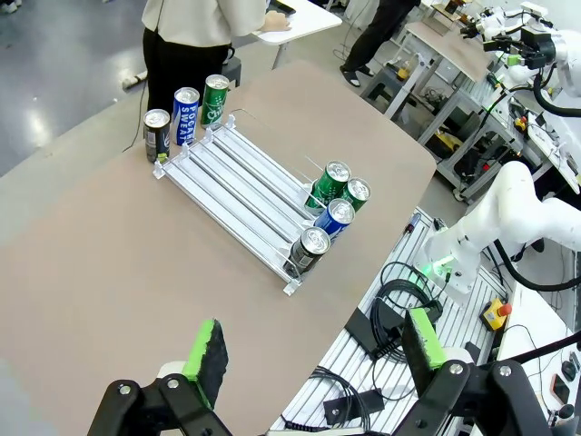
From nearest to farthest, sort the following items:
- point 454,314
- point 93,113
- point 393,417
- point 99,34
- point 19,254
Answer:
point 19,254
point 393,417
point 454,314
point 93,113
point 99,34

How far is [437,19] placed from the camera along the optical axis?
6.459 feet

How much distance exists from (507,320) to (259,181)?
884mm

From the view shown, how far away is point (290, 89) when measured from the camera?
93.7 cm

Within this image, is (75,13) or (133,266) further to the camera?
(75,13)

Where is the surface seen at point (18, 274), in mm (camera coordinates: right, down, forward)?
(-505, 99, 458)

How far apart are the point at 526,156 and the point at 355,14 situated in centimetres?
308.3

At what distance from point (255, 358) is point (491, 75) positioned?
2739 mm

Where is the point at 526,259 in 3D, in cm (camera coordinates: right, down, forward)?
(205.2, 32.8, 232.7)

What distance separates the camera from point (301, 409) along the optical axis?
0.648m

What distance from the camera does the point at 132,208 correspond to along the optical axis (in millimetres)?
601

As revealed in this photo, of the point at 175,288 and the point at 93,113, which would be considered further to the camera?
the point at 93,113

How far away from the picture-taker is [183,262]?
585mm

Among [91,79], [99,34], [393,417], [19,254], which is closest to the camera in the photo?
[19,254]

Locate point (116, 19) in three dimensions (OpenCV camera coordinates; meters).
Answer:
(-1.573, -1.835, 2.294)

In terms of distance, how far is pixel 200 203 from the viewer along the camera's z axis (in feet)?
2.134

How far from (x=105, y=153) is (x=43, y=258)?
4.551 feet

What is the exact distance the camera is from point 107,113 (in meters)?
1.801

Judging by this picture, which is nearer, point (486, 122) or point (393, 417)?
point (393, 417)

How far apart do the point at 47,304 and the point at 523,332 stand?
1.288m

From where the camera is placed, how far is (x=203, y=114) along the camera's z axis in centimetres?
73.1

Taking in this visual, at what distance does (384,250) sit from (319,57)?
9.049 feet

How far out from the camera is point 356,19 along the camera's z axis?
3787 millimetres
